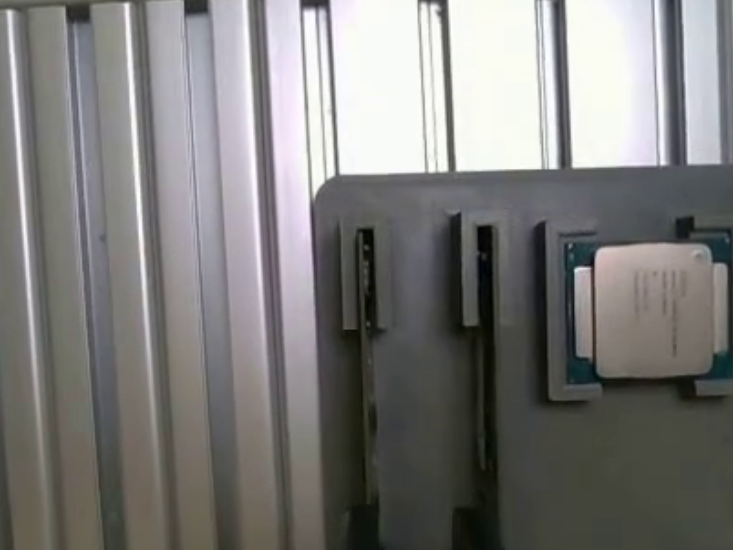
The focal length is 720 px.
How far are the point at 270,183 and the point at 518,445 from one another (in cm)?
12.2

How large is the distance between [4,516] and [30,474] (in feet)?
0.059

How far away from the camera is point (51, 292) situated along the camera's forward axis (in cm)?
24.5

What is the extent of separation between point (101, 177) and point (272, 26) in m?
0.078

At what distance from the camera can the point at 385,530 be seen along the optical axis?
9.28 inches

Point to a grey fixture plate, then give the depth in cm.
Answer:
(633,499), 23.7 cm

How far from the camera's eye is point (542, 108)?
24.8 centimetres

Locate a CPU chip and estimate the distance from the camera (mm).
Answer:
[651, 310], 225 mm

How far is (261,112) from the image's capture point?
0.247 meters

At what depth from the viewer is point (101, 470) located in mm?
243

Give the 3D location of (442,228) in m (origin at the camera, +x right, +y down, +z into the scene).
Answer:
(0.025, -0.015, 0.240)

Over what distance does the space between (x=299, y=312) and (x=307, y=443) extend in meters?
0.045

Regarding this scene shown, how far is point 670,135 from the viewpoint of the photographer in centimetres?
25.0

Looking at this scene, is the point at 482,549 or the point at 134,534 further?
the point at 134,534

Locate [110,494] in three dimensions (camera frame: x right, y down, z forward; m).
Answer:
(-0.089, 0.076, 0.242)

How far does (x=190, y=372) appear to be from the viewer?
0.244 meters

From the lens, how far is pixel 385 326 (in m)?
0.218

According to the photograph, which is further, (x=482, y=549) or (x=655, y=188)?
(x=655, y=188)

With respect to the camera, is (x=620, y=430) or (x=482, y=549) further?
(x=620, y=430)
